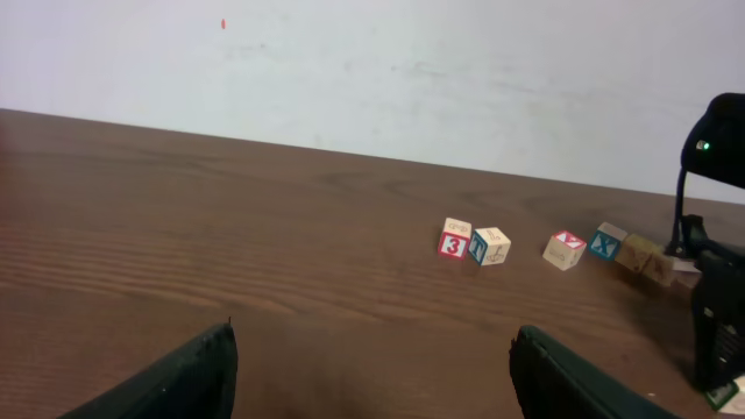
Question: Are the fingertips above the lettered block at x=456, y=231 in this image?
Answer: No

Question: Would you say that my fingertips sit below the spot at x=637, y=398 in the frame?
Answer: No

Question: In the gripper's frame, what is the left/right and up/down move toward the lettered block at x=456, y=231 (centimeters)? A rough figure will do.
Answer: Right: 9 cm / down: 13 cm

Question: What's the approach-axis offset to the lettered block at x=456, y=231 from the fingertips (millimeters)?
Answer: 283 mm

